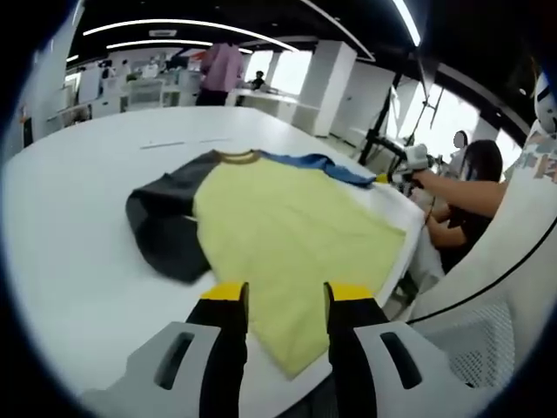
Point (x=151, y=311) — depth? Estimated at 13.0 centimetres.
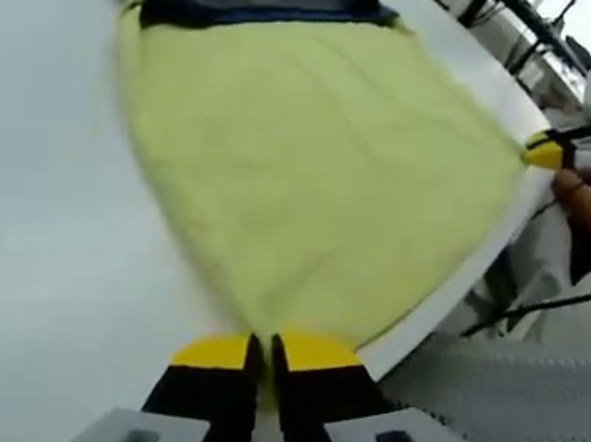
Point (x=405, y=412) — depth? Estimated at 6.6 centimetres.
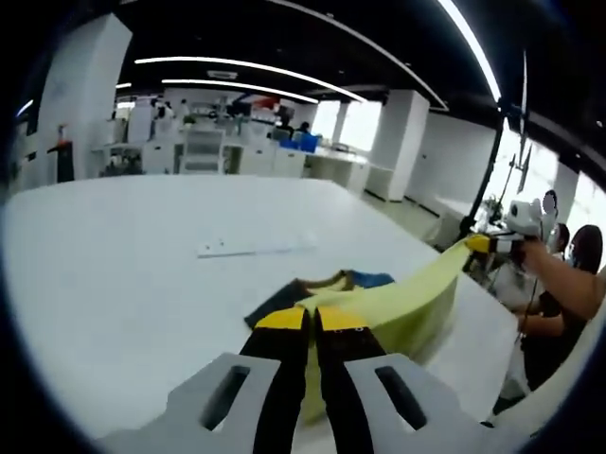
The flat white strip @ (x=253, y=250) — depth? Estimated at 42.6 centimetres.
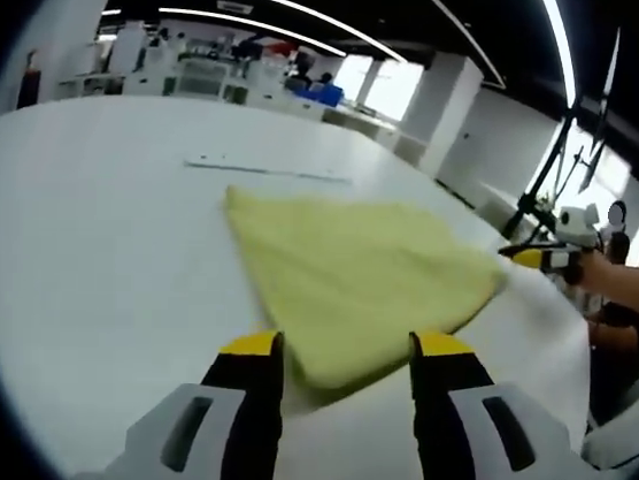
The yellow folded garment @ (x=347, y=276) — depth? Estimated at 20.9 centimetres.
